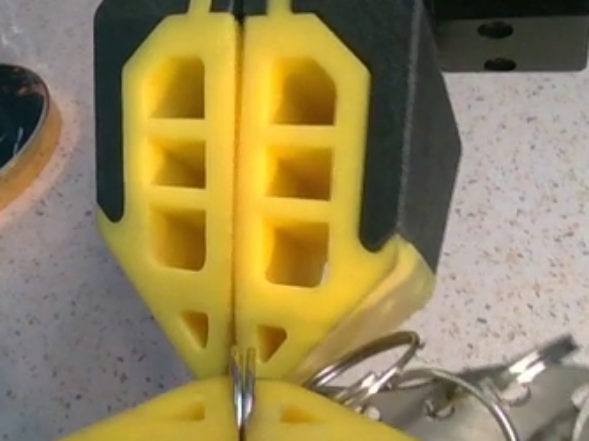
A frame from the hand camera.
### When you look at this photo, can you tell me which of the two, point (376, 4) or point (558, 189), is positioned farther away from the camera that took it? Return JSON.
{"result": "point (558, 189)"}

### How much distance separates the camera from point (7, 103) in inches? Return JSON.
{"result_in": 16.8}

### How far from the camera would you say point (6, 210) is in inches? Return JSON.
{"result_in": 15.3}

